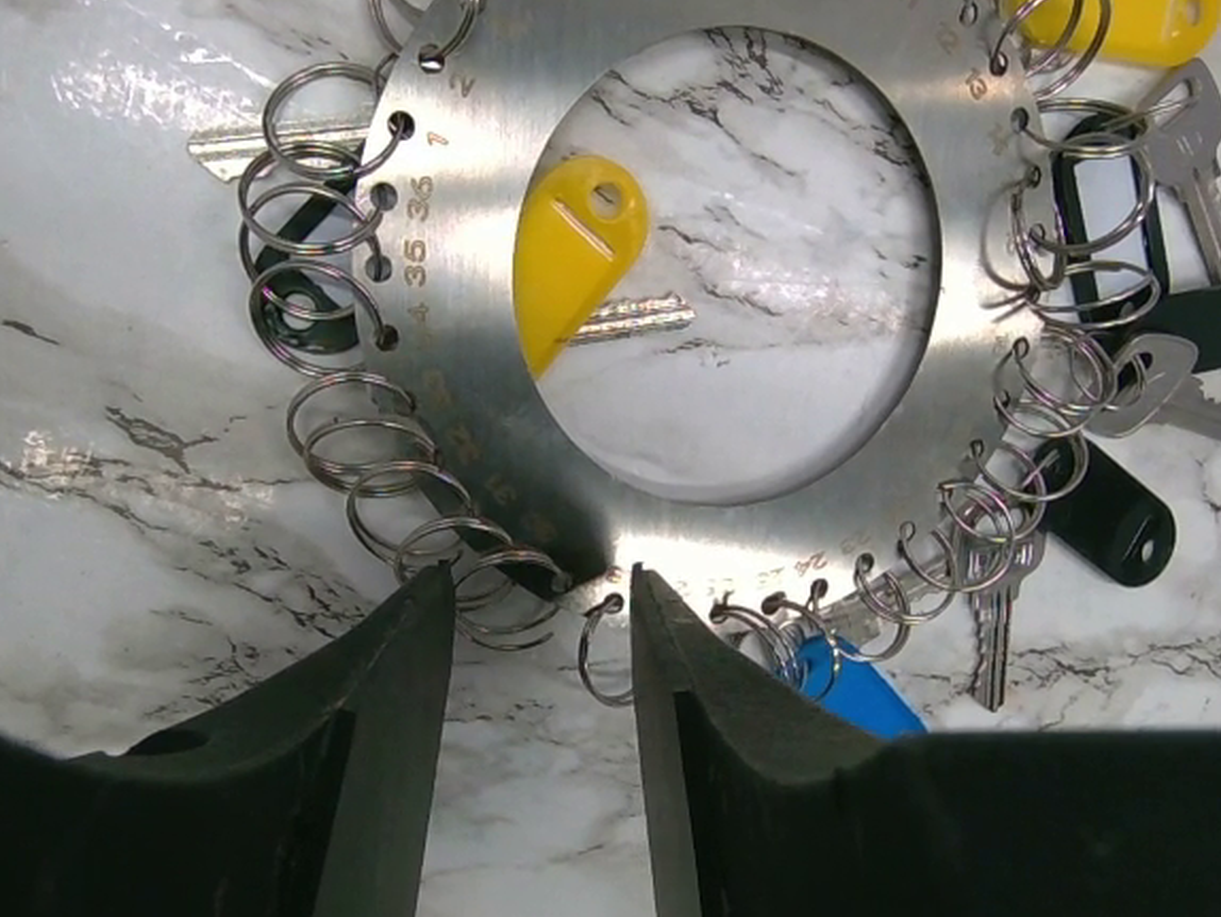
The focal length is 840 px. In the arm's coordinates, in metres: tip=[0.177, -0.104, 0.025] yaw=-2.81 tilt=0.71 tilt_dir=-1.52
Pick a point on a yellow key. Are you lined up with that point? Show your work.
Yellow key: pixel (586, 220)
Where the gripper would land if it went straight down: (528, 570)
Offset right in the image ≈ 0.011 m
Offset up in the image ≈ 0.064 m
Image right, in the arm's axes = (cos(yaw), sin(yaw)) = (cos(-2.81), sin(-2.81)) = (-0.946, -0.326)
Image up, in the arm's axes = (-sin(yaw), cos(yaw)) = (0.326, -0.946)
Move = offset right × image right + offset up × image up = 0.011 × (-0.946, -0.326) + 0.064 × (0.326, -0.946) = (0.010, -0.064) m
Target = tip + move = (0.177, -0.104) + (0.010, -0.064) = (0.187, -0.168) m
Distance to move = √(0.010² + (-0.064)²) = 0.065 m
Lined up (within 0.02 m)? 0.065 ≥ 0.02, so no
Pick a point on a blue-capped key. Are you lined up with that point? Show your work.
Blue-capped key: pixel (860, 696)
Where the gripper would land if it went straight down: (528, 570)
Offset right in the image ≈ 0.073 m
Offset up in the image ≈ -0.035 m
Image right, in the arm's axes = (cos(yaw), sin(yaw)) = (cos(-2.81), sin(-2.81)) = (-0.946, -0.326)
Image up, in the arm's axes = (-sin(yaw), cos(yaw)) = (0.326, -0.946)
Move = offset right × image right + offset up × image up = 0.073 × (-0.946, -0.326) + (-0.035) × (0.326, -0.946) = (-0.080, 0.009) m
Target = tip + move = (0.177, -0.104) + (-0.080, 0.009) = (0.097, -0.095) m
Distance to move = √((-0.080)² + 0.009²) = 0.081 m
Lined up (within 0.02 m)? 0.081 ≥ 0.02, so no
